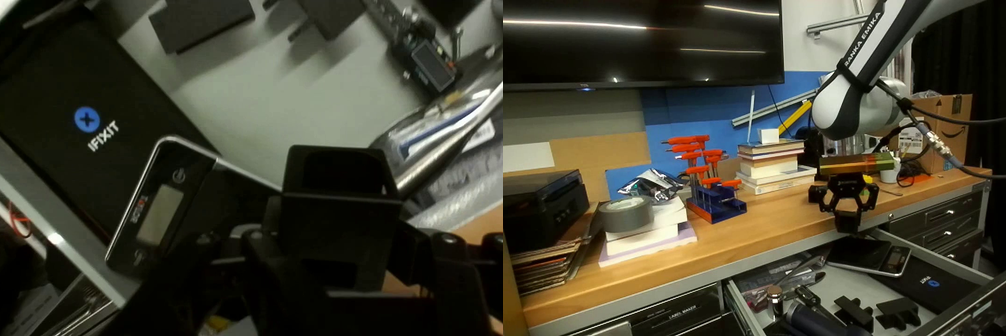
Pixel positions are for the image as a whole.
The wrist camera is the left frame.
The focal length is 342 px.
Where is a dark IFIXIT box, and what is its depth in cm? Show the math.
Pixel: (95, 122)
Edge pixels: (36, 171), (142, 70)
Size in the image = √((142 − 36)² + (171 − 70)²) = 146 px
Physical size ≈ 13.9 cm
Distance = focal length × physical size / size in the image = 342 × 13.9 / 146 = 32.6 cm
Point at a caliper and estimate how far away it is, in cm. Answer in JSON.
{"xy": [430, 66], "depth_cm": 28.2}
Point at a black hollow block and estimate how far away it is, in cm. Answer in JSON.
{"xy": [339, 224], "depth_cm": 13.1}
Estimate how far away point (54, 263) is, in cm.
126.3
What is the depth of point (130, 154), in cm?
30.6
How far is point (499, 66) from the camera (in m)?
0.28
